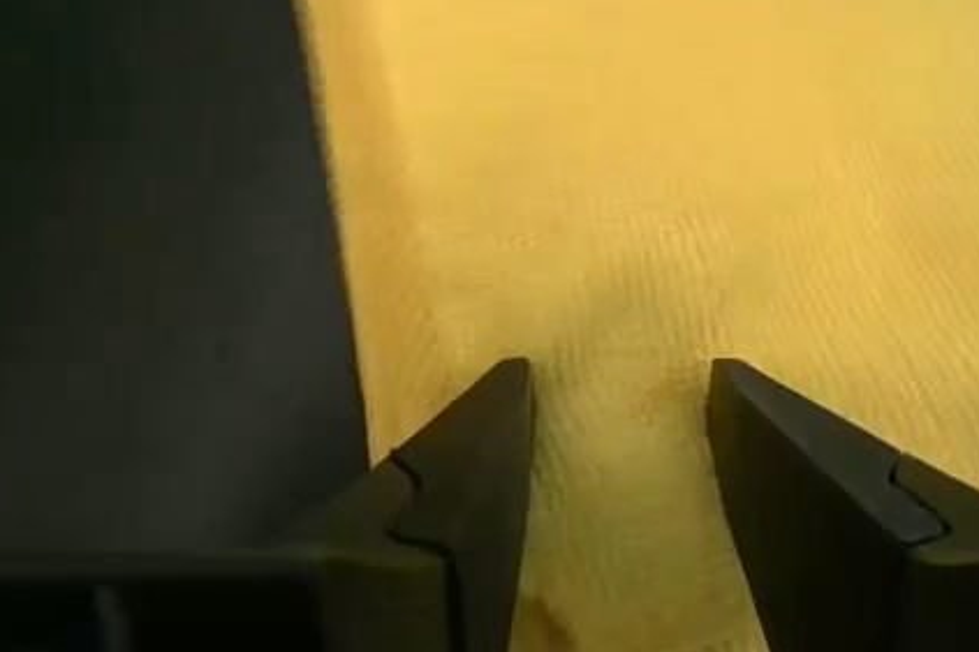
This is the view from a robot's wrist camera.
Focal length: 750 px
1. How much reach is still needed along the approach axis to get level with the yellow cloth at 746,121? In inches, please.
Close to 1.3 inches.
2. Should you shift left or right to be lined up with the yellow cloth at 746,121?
Easy: right.
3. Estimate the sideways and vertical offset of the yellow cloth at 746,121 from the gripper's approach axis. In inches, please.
Move the gripper 0.9 inches to the right and 1.4 inches up.
